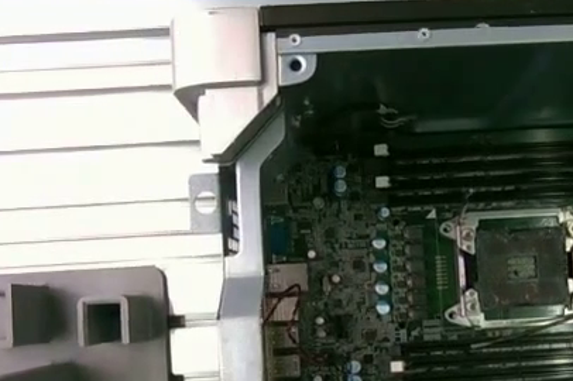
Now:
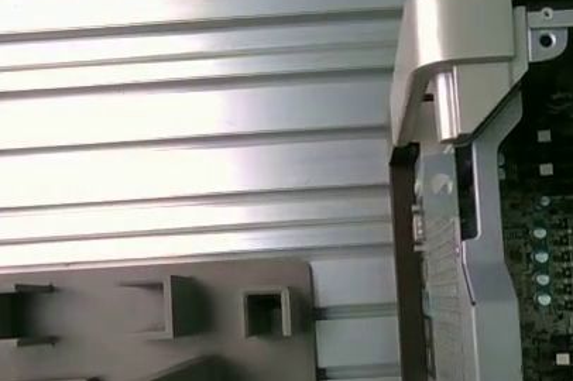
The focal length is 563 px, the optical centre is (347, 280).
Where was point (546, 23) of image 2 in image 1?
[295, 48]
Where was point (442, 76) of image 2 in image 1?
[201, 99]
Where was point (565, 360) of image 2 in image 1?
[399, 368]
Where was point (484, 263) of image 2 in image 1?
[242, 278]
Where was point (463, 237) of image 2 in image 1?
[227, 254]
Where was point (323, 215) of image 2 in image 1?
[178, 225]
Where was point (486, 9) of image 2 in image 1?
[235, 35]
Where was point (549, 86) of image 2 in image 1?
[365, 103]
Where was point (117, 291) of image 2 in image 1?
out of view
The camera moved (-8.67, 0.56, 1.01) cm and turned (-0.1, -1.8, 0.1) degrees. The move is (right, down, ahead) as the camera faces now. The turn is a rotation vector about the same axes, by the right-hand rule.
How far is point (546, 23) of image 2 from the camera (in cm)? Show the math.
Match in image 1: (295, 48)
Lens distortion: small
With the camera's turn undone = (295, 48) rotated by (0.1, 1.8, -0.1) degrees = (312, 47)
Disparity in x = 312 - 546 = -234 px
Pixels from centre = 312 - 347 = -35 px
Depth = (focal length × move right - pixels from centre × move ahead) / disparity = (563 × (-8.67) - (-35) × 1.01) / (-234) = (-4881.21 - (-35.35)) / (-234) = -4845.86 / (-234) = 20.7 cm
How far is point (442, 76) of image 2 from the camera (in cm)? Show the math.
Match in image 1: (201, 99)
Lens distortion: small
With the camera's turn undone = (201, 99) rotated by (0.1, 1.8, -0.1) degrees = (219, 100)
Disparity in x = 219 - 442 = -223 px
Pixels from centre = 219 - 347 = -128 px
Depth = (focal length × move right - pixels from centre × move ahead) / disparity = (563 × (-8.67) - (-128) × 1.01) / (-223) = (-4881.21 - (-129.28)) / (-223) = -4751.93 / (-223) = 21.3 cm
